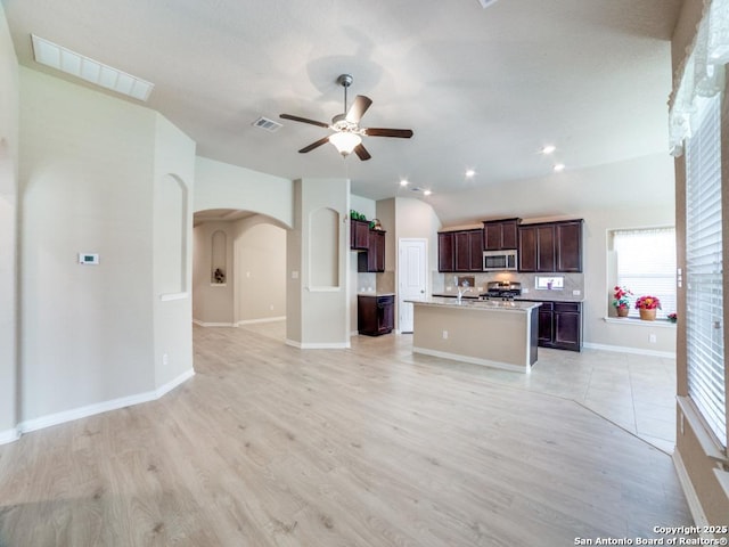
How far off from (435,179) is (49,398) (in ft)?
19.3

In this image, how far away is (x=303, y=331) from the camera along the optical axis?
571cm

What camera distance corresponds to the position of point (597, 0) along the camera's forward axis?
199cm

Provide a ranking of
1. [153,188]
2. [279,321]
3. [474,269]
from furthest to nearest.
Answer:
[279,321], [474,269], [153,188]

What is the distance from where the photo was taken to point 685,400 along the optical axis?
2.05m

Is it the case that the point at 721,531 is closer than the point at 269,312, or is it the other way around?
the point at 721,531

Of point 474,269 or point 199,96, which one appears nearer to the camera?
point 199,96

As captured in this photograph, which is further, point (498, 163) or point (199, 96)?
point (498, 163)

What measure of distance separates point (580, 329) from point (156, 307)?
21.8 feet

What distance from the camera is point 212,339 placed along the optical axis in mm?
6559

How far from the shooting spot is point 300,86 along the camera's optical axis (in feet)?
9.41

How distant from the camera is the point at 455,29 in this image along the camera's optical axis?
7.27 feet

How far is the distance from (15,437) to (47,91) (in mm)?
3016

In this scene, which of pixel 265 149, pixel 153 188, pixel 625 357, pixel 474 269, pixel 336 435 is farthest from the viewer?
pixel 474 269

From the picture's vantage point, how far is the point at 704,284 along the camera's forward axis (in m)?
1.76

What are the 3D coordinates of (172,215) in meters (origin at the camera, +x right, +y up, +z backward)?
(-2.34, 0.70, -3.79)

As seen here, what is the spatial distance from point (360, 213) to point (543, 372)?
4.73 m

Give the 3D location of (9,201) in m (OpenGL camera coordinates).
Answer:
(-2.92, 0.60, -2.56)

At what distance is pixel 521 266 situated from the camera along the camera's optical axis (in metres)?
6.38

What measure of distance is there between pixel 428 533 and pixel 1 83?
4057 millimetres

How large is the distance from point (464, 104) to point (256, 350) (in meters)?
4.95

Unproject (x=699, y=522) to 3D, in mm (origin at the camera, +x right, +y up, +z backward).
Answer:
(1801, -1336, -1668)

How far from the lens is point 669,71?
8.70 feet
